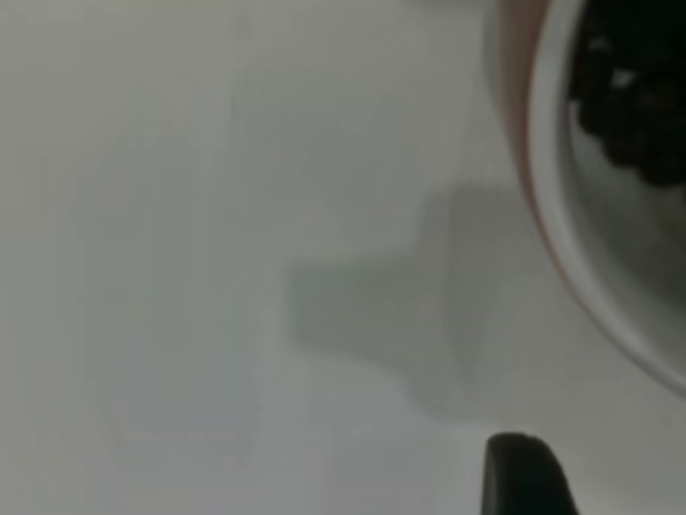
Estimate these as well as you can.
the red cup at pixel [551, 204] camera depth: 190 millimetres.
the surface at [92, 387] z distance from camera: 250 millimetres.
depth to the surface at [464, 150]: 203 millimetres.
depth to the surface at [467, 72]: 197 millimetres.
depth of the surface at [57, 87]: 220 millimetres.
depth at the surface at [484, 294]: 215 millimetres.
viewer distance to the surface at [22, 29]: 217 millimetres.
